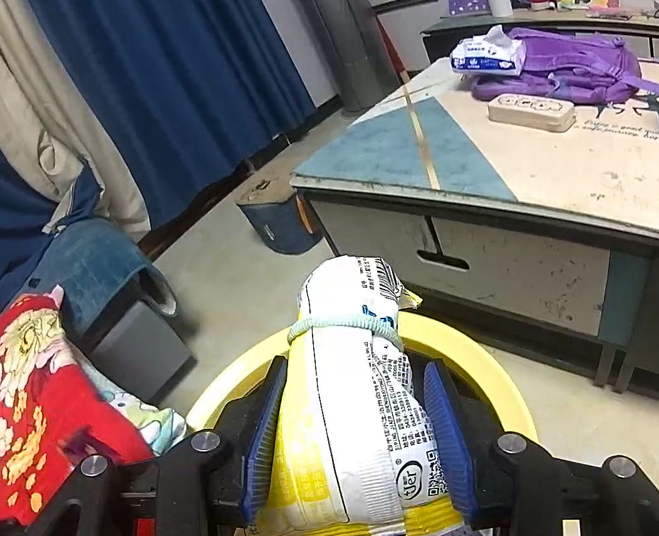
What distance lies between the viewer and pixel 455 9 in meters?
1.539

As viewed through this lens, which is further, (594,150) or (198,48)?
(198,48)

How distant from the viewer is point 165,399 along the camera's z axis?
43.21 inches

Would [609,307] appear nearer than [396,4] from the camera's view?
Yes

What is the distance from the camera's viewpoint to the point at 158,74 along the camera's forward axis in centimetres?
158.1

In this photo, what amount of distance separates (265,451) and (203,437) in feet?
0.055

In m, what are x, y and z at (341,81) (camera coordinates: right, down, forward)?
(0.054, -1.110, 2.098)

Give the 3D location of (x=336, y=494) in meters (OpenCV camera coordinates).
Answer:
(0.001, 0.055, 0.082)

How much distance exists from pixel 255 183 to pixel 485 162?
97.7 centimetres

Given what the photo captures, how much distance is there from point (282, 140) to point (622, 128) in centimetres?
199.0

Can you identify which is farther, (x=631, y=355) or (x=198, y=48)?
(x=198, y=48)

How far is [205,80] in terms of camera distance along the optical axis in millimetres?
1752

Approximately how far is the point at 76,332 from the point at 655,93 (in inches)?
55.29

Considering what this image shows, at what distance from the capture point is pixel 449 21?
1.471m

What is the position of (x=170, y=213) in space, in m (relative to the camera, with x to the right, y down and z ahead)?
(-0.832, -0.283, 1.868)

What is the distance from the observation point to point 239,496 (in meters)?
0.062

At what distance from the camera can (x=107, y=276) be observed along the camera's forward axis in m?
0.913

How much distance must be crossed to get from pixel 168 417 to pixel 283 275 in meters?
1.042

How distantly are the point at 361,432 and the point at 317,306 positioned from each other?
0.138 ft

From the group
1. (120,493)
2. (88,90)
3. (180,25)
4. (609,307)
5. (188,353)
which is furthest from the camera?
(180,25)

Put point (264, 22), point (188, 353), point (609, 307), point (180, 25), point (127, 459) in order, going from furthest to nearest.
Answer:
point (264, 22) > point (180, 25) > point (188, 353) > point (609, 307) > point (127, 459)

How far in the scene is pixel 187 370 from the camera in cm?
115.7

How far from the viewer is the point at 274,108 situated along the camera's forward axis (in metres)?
2.055
